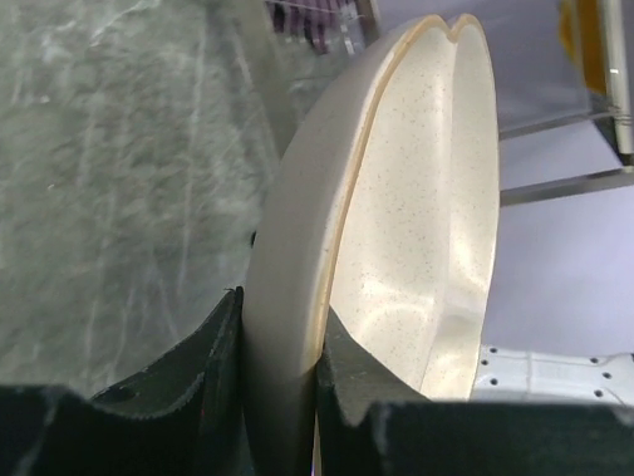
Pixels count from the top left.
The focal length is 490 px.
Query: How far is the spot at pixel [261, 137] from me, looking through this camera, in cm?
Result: 54.9 centimetres
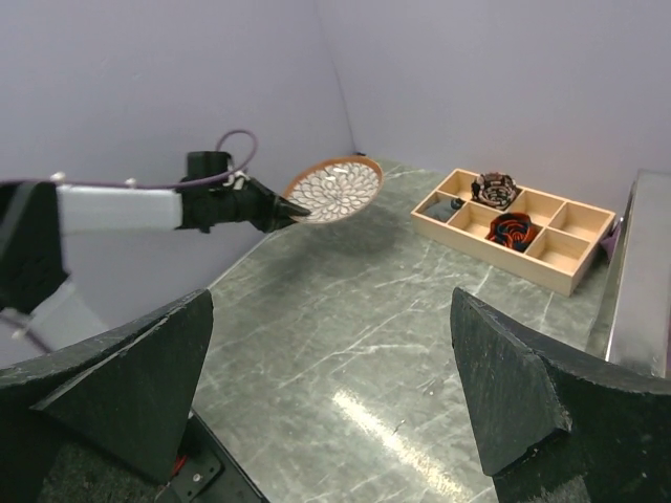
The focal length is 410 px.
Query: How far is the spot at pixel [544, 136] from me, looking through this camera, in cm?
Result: 71.3 centimetres
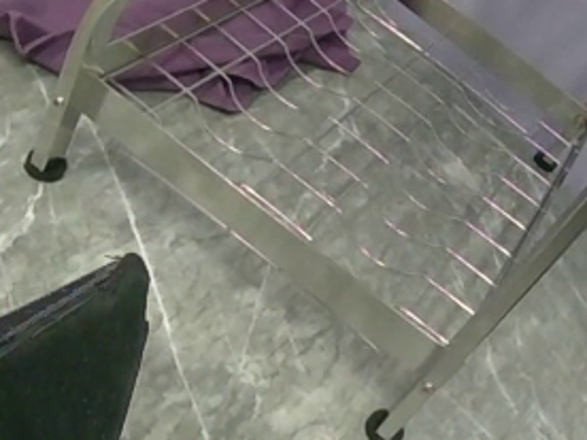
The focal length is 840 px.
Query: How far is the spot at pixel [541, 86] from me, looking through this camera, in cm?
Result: 72.7 centimetres
